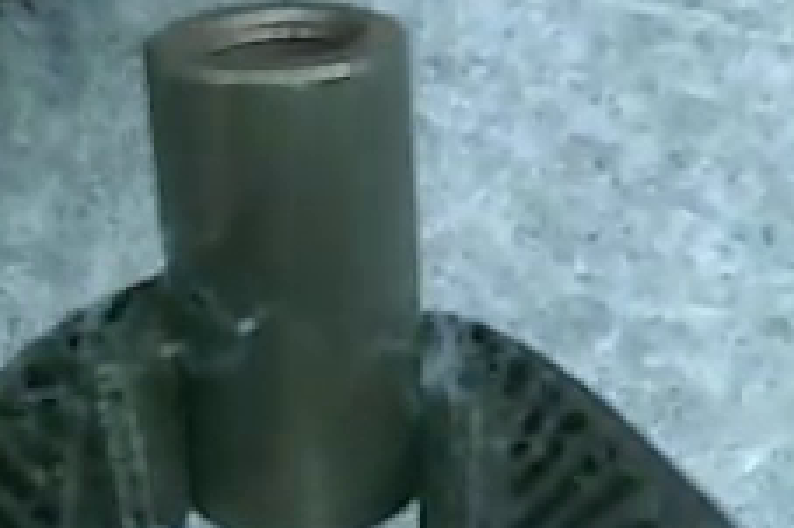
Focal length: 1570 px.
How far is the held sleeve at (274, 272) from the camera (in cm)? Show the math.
True size ≈ 1.6 cm
Edges: (173, 281), (417, 261)
Size in the image = √((417 − 173)² + (281 − 261)²) = 245 px
Depth = focal length × true size / size in the image = 1570 × 1.6 / 245 = 10.3 cm
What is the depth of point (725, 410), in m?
0.15
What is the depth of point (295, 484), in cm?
10.4
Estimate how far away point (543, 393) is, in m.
0.11
